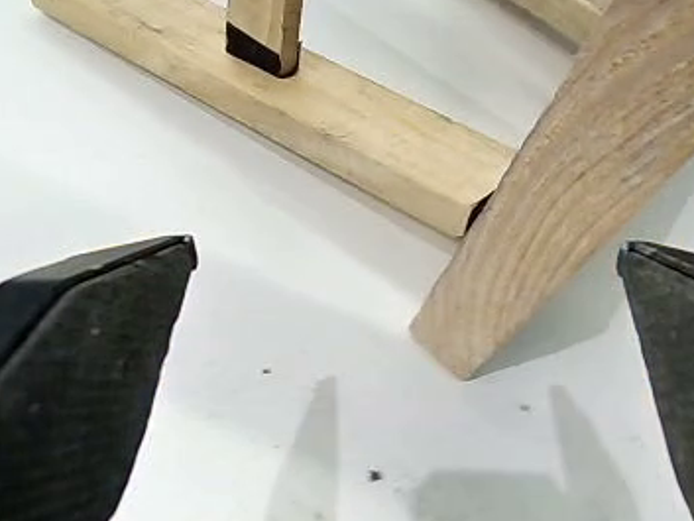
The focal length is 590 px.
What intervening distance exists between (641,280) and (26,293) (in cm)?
8.4

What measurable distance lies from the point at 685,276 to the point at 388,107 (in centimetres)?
15.7

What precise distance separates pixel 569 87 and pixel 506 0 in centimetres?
23.0

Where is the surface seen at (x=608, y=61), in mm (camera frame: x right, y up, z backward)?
(46, 35, -99)

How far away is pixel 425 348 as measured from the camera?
0.609 feet

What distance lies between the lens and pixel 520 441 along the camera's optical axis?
0.171 meters

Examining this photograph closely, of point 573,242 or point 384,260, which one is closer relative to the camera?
point 573,242

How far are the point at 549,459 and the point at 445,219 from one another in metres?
0.082

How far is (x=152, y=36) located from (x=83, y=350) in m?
0.186

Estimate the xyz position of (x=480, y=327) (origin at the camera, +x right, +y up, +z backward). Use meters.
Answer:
(0.037, -0.019, -0.163)

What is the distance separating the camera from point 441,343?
0.179m

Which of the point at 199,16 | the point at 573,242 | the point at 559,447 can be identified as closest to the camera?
the point at 573,242

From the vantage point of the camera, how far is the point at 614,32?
0.313 feet

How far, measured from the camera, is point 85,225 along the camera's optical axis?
0.202 m

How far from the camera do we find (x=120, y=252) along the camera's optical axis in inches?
3.65

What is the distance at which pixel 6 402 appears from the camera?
64mm

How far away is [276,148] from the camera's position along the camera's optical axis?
0.229 meters

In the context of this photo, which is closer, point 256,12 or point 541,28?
point 256,12

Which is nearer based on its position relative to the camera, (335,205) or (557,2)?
(335,205)

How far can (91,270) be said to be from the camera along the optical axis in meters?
0.080

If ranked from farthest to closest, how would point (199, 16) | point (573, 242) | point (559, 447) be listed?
point (199, 16), point (559, 447), point (573, 242)

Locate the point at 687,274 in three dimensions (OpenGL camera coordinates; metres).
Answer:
(0.046, -0.002, -0.076)
